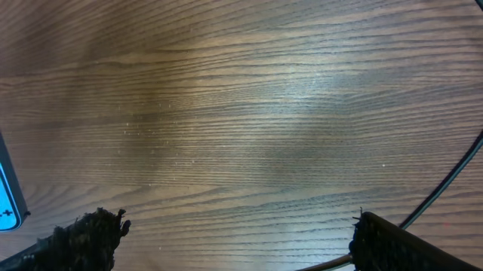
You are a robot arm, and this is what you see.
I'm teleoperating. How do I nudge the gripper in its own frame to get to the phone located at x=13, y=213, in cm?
The hand-frame displacement from the fingertips to the phone located at x=13, y=213 is 12.3 cm left, 2.3 cm down and 3.0 cm forward.
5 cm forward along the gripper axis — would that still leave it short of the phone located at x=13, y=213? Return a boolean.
false
